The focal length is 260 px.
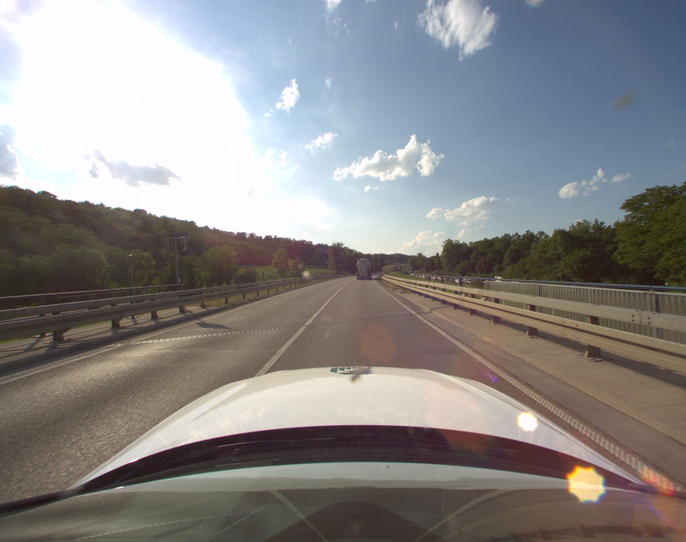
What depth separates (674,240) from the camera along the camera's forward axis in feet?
100

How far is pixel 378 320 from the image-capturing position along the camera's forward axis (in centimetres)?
807

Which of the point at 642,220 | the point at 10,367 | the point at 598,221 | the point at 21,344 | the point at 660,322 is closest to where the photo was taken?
the point at 660,322

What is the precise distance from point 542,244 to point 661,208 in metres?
29.0

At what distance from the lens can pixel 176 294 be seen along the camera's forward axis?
9.32m

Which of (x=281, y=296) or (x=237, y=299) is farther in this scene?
(x=281, y=296)

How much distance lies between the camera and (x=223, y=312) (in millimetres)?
10323

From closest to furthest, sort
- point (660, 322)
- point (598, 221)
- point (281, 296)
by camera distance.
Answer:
point (660, 322) < point (281, 296) < point (598, 221)

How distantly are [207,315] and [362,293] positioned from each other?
400 inches

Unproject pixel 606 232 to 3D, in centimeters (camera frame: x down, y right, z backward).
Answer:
(-742, 5291, -5256)

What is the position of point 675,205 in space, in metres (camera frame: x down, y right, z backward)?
(-8.53, 44.21, -34.64)

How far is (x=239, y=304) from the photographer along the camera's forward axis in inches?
496

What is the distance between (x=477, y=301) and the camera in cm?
698

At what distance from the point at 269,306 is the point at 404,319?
6.62 m

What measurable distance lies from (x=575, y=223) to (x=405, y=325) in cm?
9705

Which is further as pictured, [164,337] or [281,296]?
[281,296]

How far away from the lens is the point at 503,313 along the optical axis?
5841 mm

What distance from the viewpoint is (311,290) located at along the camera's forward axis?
21.5 metres

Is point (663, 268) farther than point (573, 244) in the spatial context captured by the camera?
No

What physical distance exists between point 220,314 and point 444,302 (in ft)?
29.5

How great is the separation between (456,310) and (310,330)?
5.28 m

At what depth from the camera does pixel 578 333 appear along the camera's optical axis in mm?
3877

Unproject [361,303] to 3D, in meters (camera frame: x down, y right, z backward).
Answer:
(1.63, 0.63, -12.31)
